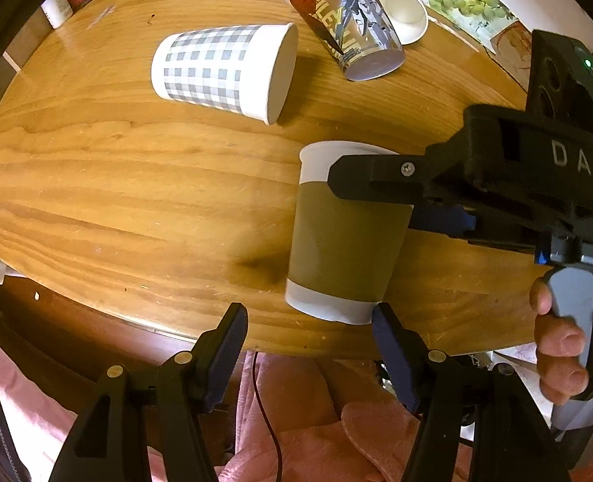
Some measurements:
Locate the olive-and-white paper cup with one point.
343,236
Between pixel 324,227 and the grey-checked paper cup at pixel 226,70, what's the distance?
Looks like 3.9 inches.
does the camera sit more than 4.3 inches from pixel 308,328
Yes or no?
yes
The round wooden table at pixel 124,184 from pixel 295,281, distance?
5.4 inches or so.
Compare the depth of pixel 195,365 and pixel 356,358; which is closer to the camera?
Pixel 195,365, I think.
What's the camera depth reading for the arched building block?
I'd need a view that shows the arched building block, and this one doesn't.
